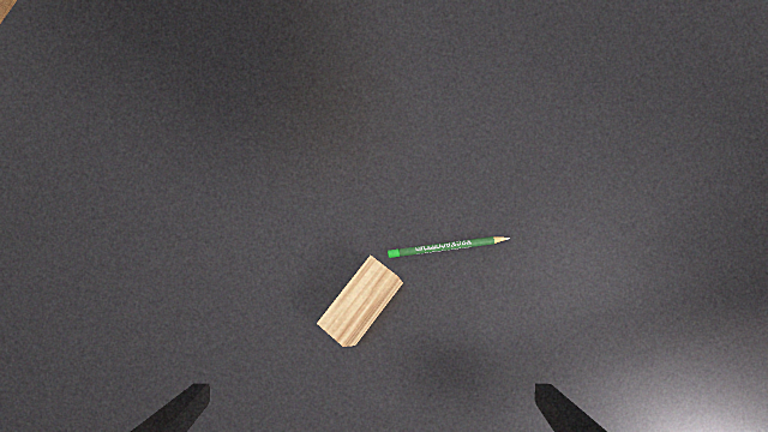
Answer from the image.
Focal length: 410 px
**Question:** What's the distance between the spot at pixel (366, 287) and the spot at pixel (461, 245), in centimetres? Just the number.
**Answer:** 11.5

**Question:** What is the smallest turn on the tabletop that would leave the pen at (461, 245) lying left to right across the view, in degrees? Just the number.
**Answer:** 6

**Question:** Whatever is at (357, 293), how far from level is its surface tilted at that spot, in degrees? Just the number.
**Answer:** 0

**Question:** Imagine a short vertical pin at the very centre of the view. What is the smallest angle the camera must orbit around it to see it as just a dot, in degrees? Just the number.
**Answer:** 18

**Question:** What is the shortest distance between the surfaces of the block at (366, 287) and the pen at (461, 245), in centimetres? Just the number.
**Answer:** 1.2

